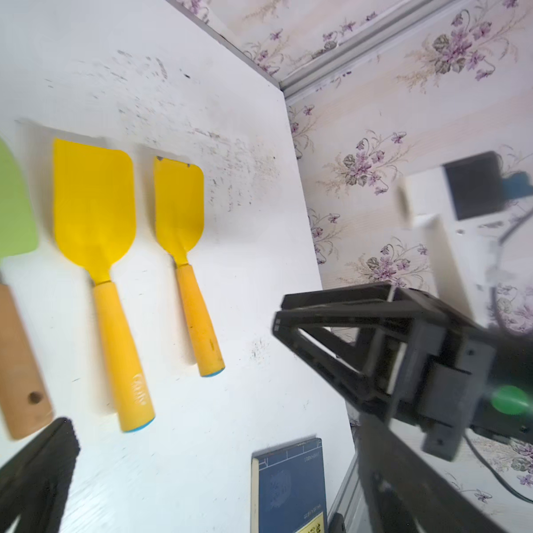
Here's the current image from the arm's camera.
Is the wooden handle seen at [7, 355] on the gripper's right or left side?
Left

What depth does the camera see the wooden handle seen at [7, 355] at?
Around 16.5 cm

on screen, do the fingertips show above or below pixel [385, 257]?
Below

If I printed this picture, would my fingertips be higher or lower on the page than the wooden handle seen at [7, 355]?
Lower

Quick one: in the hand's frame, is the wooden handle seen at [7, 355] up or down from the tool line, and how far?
3.0 cm down

